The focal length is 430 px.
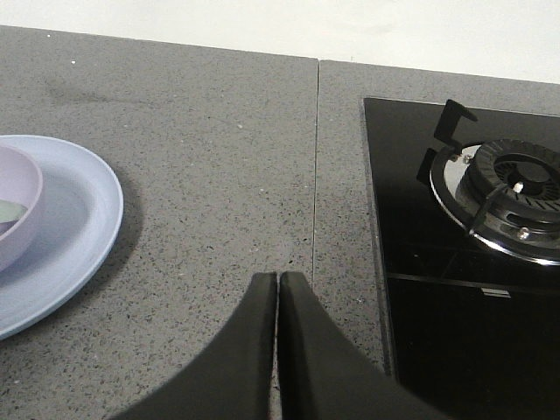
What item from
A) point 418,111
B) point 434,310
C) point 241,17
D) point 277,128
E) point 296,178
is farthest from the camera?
point 241,17

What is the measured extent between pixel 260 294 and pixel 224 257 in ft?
0.897

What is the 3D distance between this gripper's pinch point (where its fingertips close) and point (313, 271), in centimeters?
24.9

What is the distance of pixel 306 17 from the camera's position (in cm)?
61.0

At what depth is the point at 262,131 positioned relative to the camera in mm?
510

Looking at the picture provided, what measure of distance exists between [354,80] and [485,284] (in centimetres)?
35.2

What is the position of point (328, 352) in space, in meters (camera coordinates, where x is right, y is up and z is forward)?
(0.009, -0.028, 0.078)

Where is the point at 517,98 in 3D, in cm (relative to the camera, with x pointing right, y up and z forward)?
(33.0, 13.8, 60.8)

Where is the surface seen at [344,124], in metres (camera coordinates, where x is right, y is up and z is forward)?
(0.078, 0.090, 0.533)

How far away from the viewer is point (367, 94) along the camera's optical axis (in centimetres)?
58.8

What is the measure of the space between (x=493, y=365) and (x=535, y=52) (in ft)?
1.643

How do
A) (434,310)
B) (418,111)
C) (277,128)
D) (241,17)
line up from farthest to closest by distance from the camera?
(241,17) > (418,111) > (277,128) > (434,310)

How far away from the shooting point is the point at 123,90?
21.88 inches

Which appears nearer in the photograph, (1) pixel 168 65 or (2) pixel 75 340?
(2) pixel 75 340

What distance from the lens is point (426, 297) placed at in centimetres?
35.1

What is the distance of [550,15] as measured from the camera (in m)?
0.589

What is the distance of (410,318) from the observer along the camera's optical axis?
33.6 centimetres

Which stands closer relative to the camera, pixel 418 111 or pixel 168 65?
pixel 418 111

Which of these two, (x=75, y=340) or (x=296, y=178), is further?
(x=296, y=178)

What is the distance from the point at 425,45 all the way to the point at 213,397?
0.660 m

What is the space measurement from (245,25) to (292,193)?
310mm

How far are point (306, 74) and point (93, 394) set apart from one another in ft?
1.566

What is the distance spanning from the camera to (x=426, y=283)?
36.1cm

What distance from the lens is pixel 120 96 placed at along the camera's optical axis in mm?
545

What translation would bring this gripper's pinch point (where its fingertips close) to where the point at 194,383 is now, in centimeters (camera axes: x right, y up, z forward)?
(-1.3, 0.2, -5.4)

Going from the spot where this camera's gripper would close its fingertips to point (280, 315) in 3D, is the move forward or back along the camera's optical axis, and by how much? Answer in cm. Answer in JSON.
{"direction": "back", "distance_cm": 1.9}

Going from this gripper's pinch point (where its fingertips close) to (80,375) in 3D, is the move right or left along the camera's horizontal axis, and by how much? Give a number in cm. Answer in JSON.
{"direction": "left", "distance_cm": 13.3}
